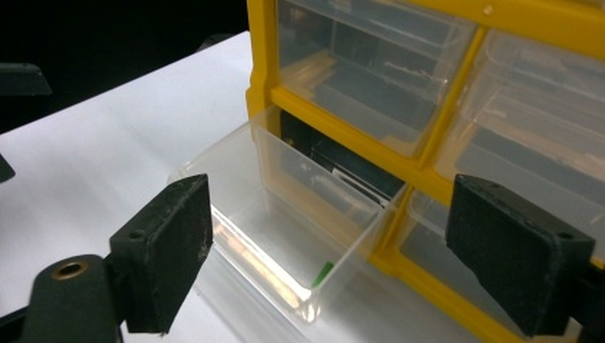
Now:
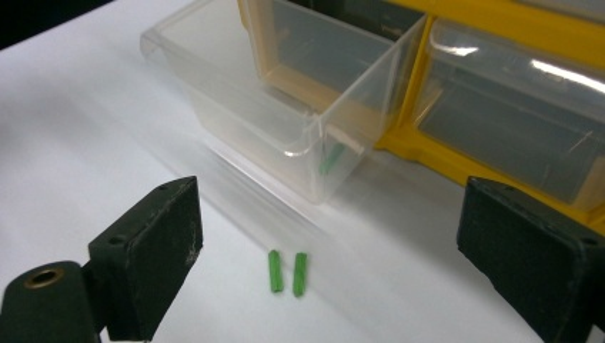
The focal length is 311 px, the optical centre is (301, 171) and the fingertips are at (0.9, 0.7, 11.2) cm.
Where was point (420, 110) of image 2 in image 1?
[401, 238]
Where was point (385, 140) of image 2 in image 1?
[372, 260]
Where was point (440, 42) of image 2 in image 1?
[417, 208]
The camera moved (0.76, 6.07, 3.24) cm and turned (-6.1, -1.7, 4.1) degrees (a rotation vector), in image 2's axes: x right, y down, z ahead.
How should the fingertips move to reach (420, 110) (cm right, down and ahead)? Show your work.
In image 1: (401, 238)
Lens distortion: small
Without the rotation = (401, 238) rotated by (6.1, 1.7, -4.1) degrees = (413, 197)
Disparity in y = 197 - 110 = 87 px
Pixels from centre = 197 - 171 = 26 px
Depth = (focal length · move down - pixels from centre · move ahead) / disparity = (311 · 6.07 - 26 · 3.24) / 87 = (1887.77 - 84.24) / 87 = 1803.53 / 87 = 20.7 cm
Right of the camera = (x - centre x) · depth / focal length = (420 - 301) · 20.7 / 311 = 7.9 cm
Down from the camera = (y - centre y) · depth / focal length = (110 - 171) · 20.7 / 311 = -4.1 cm
From the fingertips = (right, down, depth) - fingertips = (7.9, -4.1, 20.7) - (0.9, 0.7, 11.2) = (7.0, -4.8, 9.5) cm
Would closing now pinch that exact spot? no
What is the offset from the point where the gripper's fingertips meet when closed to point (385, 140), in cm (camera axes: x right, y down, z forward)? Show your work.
In image 1: (372, 260)
Lens distortion: small
Without the rotation = (372, 260) rotated by (6.1, 1.7, -4.1) degrees = (385, 220)
Disparity in y = 220 - 140 = 80 px
Pixels from centre = 220 - 171 = 49 px
Depth = (focal length · move down - pixels from centre · move ahead) / disparity = (311 · 6.07 - 49 · 3.24) / 80 = (1887.77 - 158.76) / 80 = 1729.01 / 80 = 21.6 cm
Right of the camera = (x - centre x) · depth / focal length = (385 - 301) · 21.6 / 311 = 5.8 cm
Down from the camera = (y - centre y) · depth / focal length = (140 - 171) · 21.6 / 311 = -2.2 cm
From the fingertips = (right, down, depth) - fingertips = (5.8, -2.2, 21.6) - (0.9, 0.7, 11.2) = (4.9, -2.9, 10.4) cm
Would closing now pinch that exact spot? no
